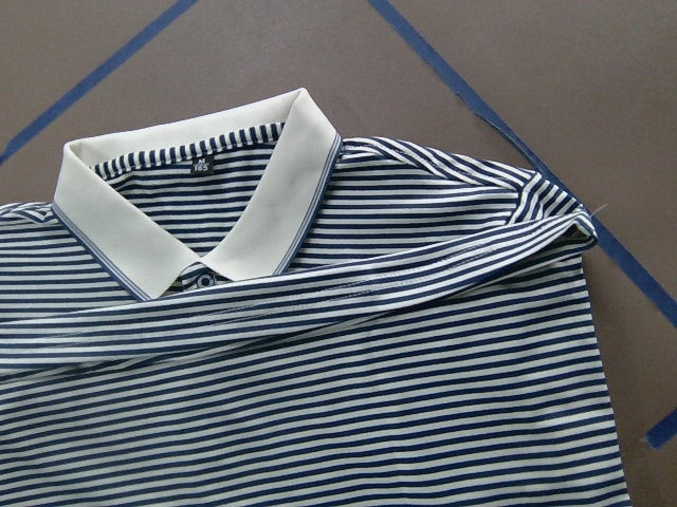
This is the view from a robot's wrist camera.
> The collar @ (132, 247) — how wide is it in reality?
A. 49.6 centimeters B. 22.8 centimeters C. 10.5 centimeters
C
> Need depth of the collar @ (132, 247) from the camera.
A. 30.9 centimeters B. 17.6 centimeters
A
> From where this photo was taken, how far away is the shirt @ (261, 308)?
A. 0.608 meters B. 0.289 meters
B
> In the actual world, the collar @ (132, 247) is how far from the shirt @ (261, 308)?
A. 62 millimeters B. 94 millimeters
B
